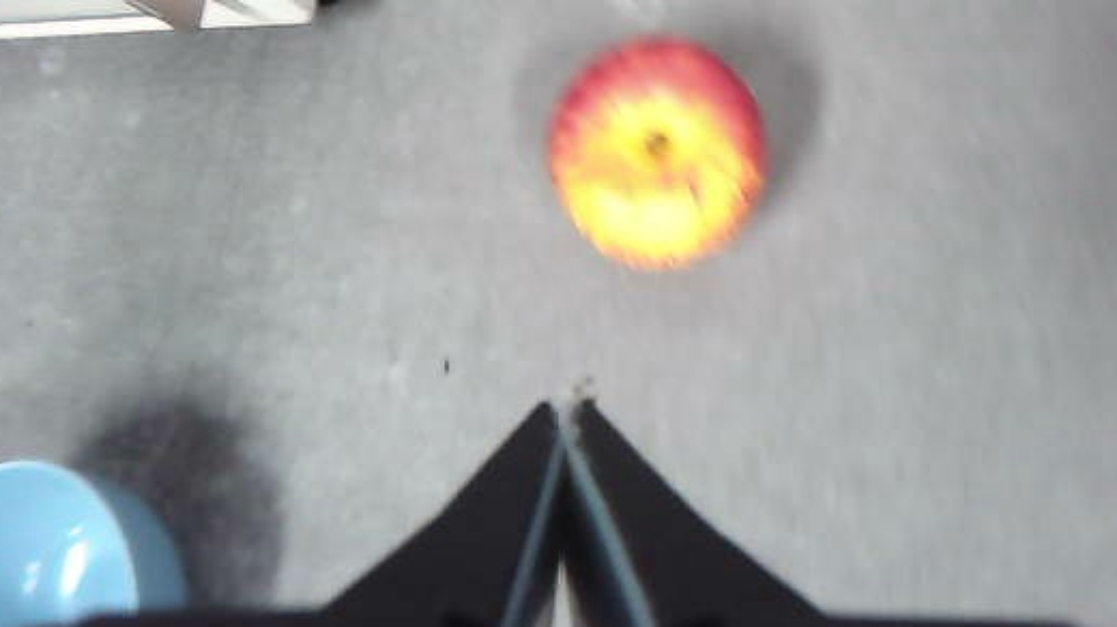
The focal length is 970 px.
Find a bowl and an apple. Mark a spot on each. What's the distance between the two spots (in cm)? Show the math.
Bowl: pixel (33, 546), depth ≈ 40.4 cm
Apple: pixel (660, 134), depth ≈ 31.2 cm
Offset in the image plane ≈ 30.0 cm
Depth offset = 40.4 - 31.2 = 9.2 cm
Total distance = √(offset in the image plane² + depth offset²) = √(30.0² + 9.2²) = 31.4 cm
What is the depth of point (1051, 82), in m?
0.330
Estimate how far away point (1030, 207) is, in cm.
32.4
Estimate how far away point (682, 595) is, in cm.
8.2
